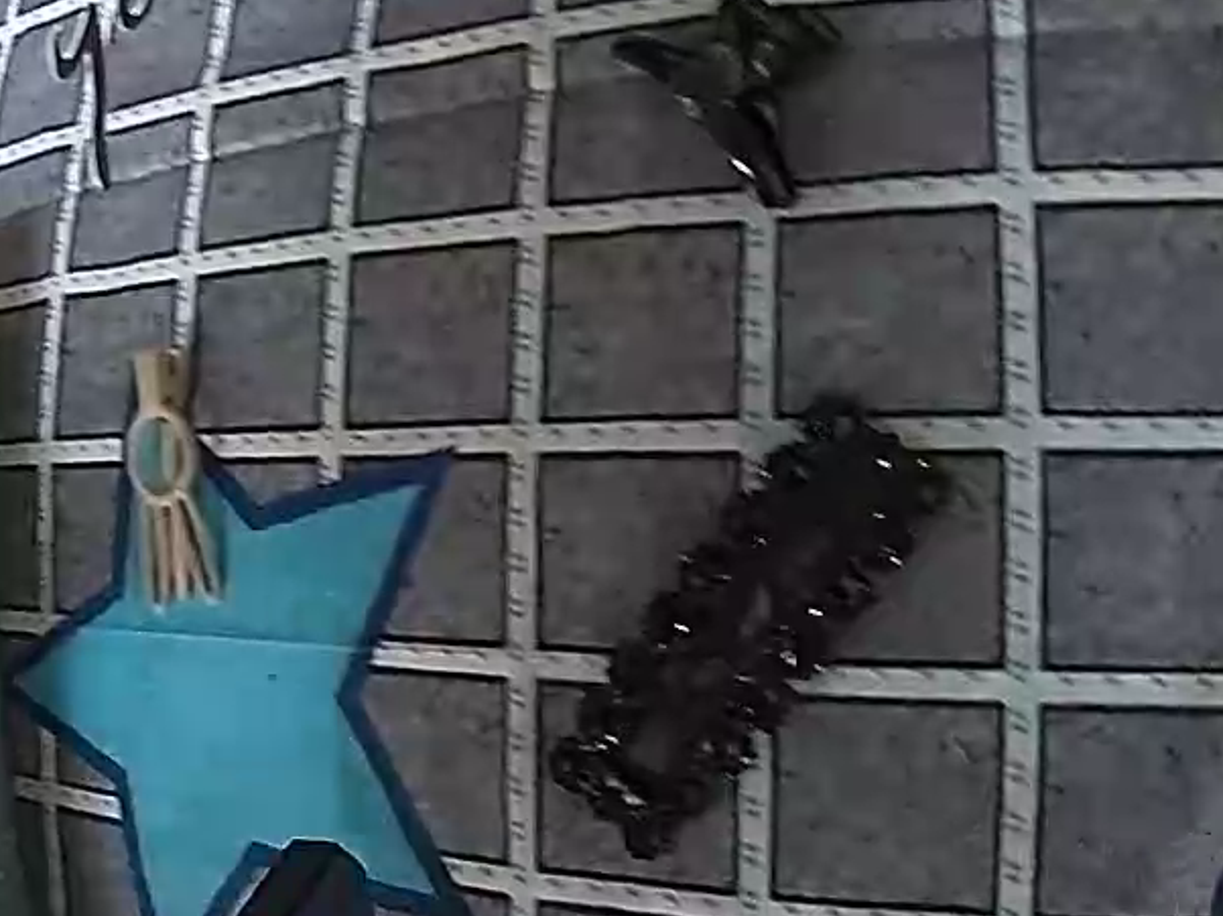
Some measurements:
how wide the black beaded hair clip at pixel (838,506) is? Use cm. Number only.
2.6
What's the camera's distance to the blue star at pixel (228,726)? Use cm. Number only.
23.2
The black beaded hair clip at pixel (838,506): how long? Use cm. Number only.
7.8
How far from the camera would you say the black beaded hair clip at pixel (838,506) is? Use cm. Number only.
19.4
